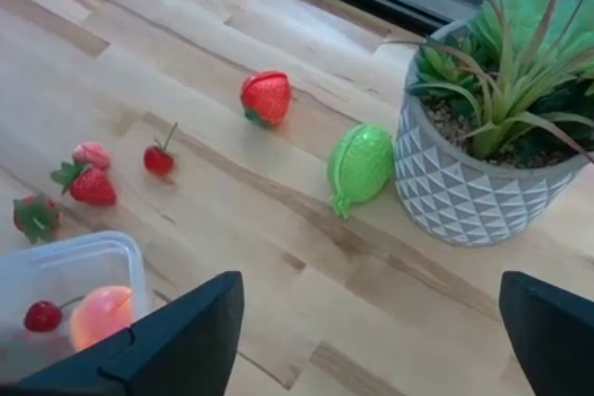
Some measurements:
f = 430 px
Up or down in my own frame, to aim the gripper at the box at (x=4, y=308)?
Down
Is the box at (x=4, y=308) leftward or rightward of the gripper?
Left
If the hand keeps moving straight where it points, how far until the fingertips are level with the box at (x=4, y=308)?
About 18.4 cm
